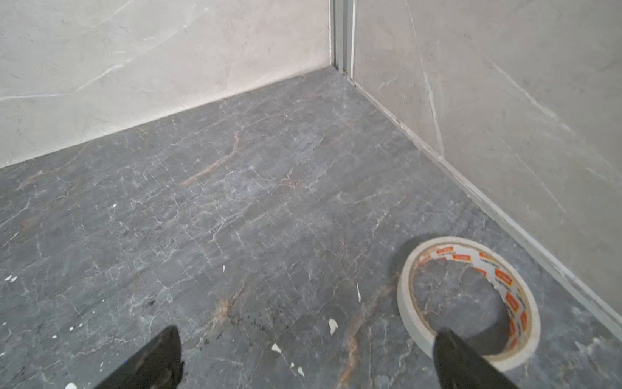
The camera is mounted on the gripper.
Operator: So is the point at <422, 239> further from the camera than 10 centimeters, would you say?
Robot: Yes
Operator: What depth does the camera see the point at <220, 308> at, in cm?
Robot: That's 22.2 centimeters.
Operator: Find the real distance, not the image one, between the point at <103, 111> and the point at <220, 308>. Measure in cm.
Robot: It comes to 38.7 centimeters.
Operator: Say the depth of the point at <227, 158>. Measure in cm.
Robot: Around 34.1 centimeters.
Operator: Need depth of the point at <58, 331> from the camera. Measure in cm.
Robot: 22.2 centimeters.
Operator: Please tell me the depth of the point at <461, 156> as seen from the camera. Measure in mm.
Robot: Maybe 340 millimeters.
